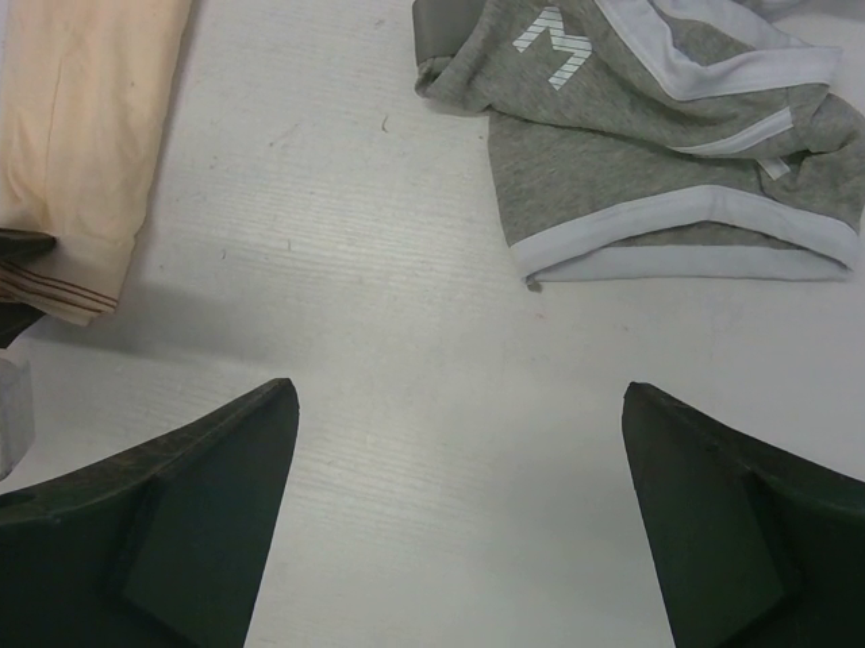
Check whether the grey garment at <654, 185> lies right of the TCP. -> Yes
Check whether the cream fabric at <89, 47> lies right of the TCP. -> No
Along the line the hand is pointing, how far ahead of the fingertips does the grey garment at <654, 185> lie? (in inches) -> Approx. 6.7 inches
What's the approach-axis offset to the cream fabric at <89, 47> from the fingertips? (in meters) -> Approx. 0.253 meters
